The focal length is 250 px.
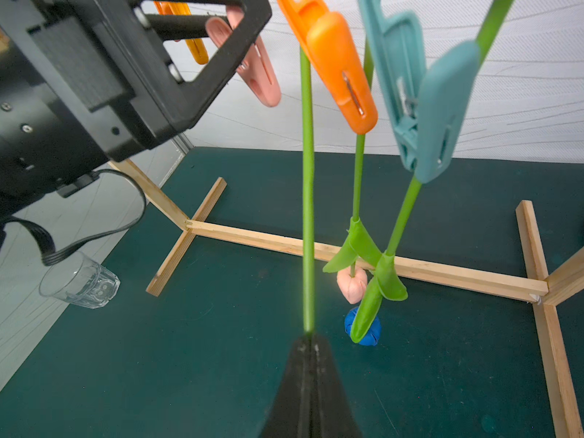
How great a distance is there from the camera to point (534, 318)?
0.969ft

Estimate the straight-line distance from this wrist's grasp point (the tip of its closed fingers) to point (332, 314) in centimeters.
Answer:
29.7

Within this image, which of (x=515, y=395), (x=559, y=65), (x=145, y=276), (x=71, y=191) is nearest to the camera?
(x=71, y=191)

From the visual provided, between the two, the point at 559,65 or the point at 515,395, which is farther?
the point at 559,65

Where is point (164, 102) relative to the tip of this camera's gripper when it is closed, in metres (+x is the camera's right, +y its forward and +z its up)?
(-0.065, 0.014, 0.097)

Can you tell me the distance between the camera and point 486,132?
16.49 inches

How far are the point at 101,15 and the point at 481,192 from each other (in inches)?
20.45

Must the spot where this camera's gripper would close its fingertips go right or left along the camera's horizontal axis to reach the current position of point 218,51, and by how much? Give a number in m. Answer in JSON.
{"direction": "left", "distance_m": 0.046}

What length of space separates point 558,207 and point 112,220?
92.4 cm

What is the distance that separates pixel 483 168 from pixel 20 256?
924 millimetres

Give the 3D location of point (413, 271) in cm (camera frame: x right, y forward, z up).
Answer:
(17.6, 34.9, -7.0)

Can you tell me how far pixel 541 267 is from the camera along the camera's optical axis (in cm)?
30.1

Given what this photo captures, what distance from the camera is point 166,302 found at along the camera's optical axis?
0.478m

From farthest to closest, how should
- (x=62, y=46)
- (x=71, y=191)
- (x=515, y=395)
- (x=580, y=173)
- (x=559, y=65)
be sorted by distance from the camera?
(x=580, y=173) → (x=559, y=65) → (x=515, y=395) → (x=71, y=191) → (x=62, y=46)

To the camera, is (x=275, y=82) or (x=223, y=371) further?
(x=223, y=371)

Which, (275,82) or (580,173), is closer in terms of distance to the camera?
(275,82)

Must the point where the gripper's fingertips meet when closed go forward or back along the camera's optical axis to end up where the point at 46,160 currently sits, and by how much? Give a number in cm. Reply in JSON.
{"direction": "forward", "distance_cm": 3.5}

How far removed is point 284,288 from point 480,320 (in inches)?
11.06

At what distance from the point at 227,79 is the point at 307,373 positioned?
5.10 inches

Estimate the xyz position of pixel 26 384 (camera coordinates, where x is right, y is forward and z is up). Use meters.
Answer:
(-0.476, 0.472, -0.277)

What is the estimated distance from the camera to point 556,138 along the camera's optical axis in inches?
14.79

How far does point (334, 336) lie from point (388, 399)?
0.093m

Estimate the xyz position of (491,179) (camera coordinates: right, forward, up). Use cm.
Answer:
(35.9, 42.4, 6.6)

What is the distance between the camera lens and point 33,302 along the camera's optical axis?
1.807 ft

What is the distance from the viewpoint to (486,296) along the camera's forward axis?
324 mm

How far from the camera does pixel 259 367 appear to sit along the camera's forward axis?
364 mm

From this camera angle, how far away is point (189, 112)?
0.115 m
